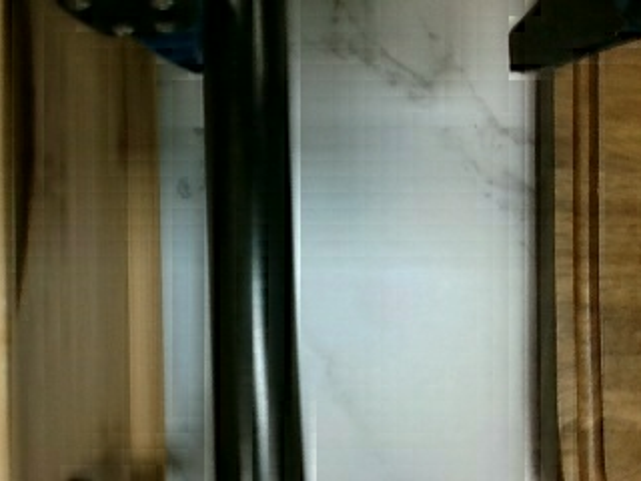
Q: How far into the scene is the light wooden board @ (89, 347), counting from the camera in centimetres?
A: 16.9 centimetres
